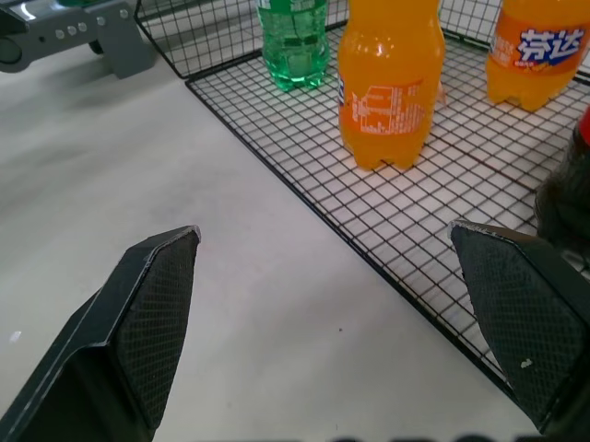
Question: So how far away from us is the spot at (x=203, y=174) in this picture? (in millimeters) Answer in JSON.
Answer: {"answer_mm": 281}

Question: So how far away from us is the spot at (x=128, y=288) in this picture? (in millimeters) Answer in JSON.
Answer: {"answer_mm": 67}

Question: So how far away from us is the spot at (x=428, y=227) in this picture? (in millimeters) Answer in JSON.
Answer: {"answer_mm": 223}

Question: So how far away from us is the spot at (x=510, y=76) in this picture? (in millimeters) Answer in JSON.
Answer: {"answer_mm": 280}

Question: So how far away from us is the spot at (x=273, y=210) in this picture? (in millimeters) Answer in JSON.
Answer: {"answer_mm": 247}

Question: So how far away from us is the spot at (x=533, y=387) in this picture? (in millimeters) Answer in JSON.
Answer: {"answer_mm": 69}

